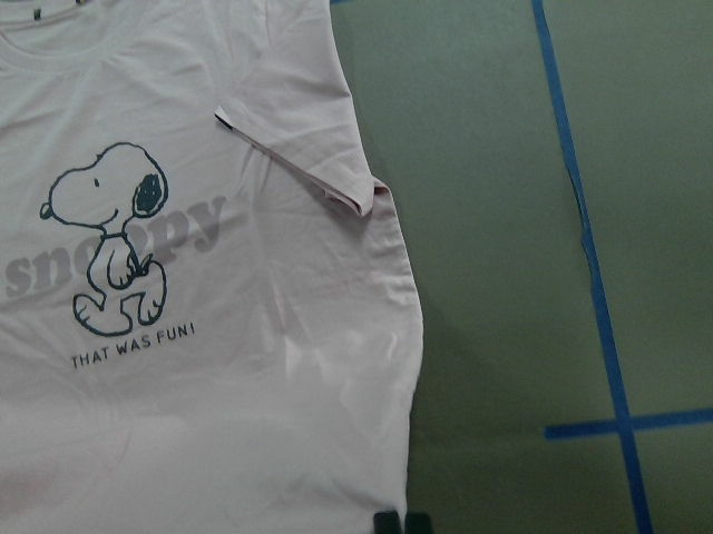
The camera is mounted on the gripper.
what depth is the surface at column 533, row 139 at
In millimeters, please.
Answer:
Approximately 429 millimeters
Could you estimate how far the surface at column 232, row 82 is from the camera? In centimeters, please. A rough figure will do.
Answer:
Approximately 45 centimeters
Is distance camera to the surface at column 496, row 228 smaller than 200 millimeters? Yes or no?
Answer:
No
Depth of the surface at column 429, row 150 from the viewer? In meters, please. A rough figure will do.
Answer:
Approximately 0.44 meters
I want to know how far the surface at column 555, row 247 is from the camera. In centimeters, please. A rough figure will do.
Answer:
Approximately 41 centimeters
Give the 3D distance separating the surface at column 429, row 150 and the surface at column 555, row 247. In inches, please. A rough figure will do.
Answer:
Approximately 5 inches
